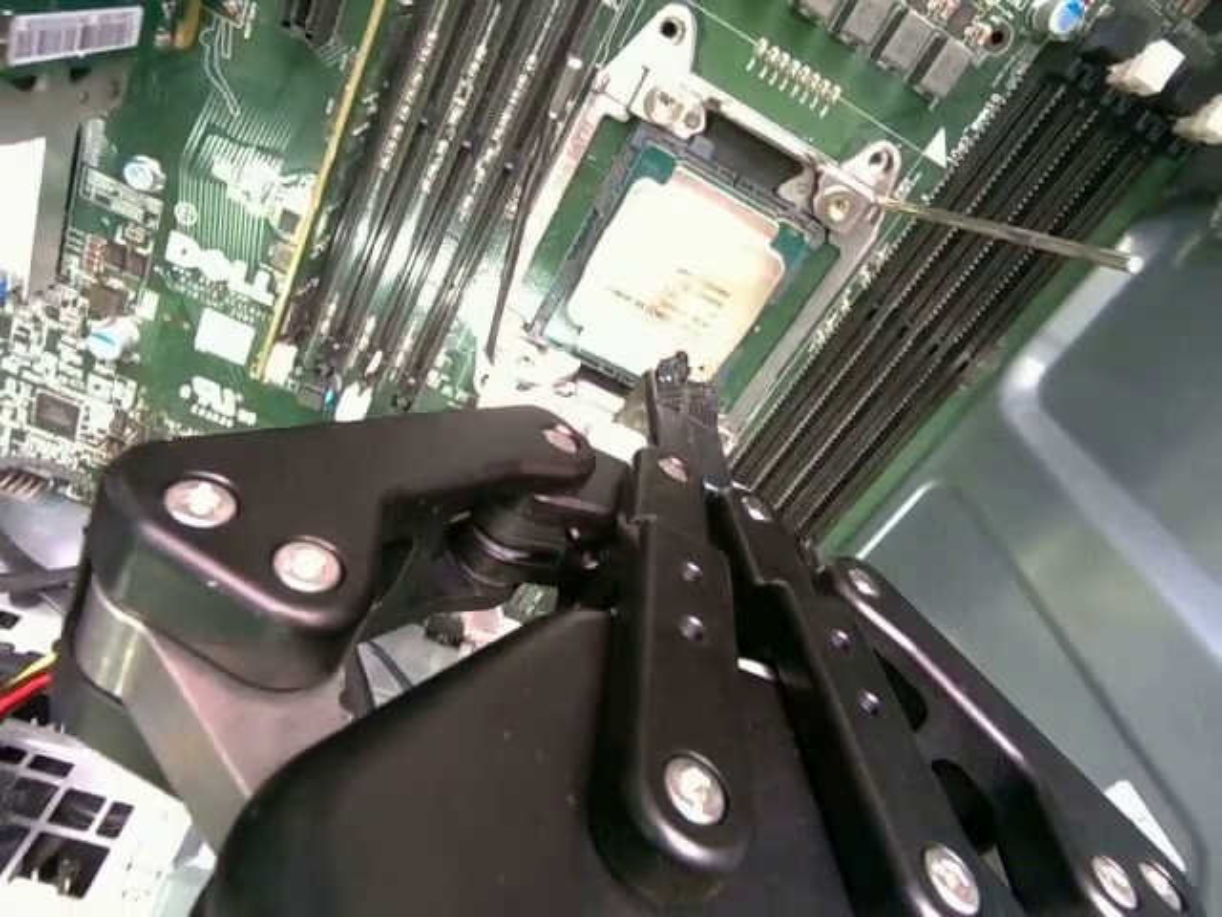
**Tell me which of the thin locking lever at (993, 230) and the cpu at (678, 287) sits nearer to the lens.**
The closer one is the thin locking lever.

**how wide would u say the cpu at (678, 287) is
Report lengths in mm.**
Something like 42 mm.

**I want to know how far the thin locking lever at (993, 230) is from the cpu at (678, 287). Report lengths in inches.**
Close to 2.7 in.

